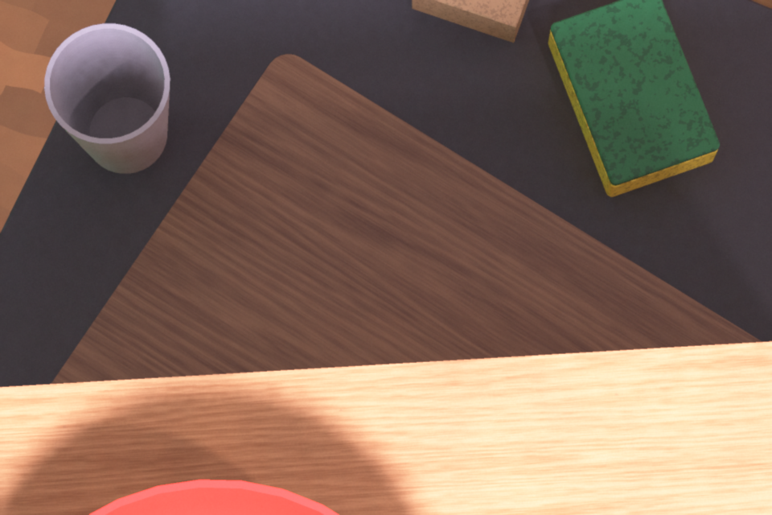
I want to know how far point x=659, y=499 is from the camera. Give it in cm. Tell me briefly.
The scene depth at point x=659, y=499 is 105.0 cm.
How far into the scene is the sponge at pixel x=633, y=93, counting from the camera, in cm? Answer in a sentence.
The sponge at pixel x=633, y=93 has a depth from the camera of 148.6 cm.
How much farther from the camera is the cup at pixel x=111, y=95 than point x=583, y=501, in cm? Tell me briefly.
Depth-wise, the cup at pixel x=111, y=95 exceeds point x=583, y=501 by 46.0 cm.
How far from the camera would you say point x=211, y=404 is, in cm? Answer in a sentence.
Seen from the camera, point x=211, y=404 lies at a depth of 106.0 cm.
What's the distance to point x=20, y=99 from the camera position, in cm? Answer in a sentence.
Relative to the camera, point x=20, y=99 sits at a depth of 237.8 cm.
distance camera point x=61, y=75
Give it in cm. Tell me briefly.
Point x=61, y=75 is at a depth of 143.6 cm.
